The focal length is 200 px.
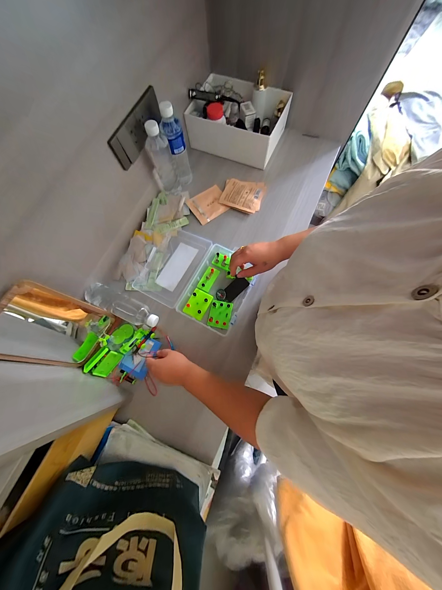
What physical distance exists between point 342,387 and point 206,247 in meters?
0.502

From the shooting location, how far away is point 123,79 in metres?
0.428

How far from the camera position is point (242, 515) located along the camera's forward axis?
0.584m

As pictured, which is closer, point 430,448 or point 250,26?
point 430,448

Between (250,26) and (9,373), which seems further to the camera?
(250,26)

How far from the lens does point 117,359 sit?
54.7cm

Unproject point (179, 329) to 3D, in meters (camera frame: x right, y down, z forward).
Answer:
(-0.114, 0.095, 0.553)

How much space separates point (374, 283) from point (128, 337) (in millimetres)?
556

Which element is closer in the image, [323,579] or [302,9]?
[323,579]

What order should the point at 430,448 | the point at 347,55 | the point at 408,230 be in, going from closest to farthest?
the point at 430,448, the point at 408,230, the point at 347,55

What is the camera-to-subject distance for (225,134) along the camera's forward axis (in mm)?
638

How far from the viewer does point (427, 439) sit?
0.135m

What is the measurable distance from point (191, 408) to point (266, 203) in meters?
0.653

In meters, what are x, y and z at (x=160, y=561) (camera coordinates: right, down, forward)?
(-0.101, 0.444, 0.334)

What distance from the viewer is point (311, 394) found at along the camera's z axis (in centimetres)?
22.4

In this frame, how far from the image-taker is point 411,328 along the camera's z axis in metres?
0.163

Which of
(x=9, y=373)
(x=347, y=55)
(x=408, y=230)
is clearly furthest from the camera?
(x=347, y=55)

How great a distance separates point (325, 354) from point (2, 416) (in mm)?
441

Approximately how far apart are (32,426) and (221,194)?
28.23 inches

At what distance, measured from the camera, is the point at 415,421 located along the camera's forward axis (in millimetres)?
145

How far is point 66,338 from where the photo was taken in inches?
23.63

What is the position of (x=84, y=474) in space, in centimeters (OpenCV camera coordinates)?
(-26.2, 34.3, 38.4)

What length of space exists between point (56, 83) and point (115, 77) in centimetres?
12.8
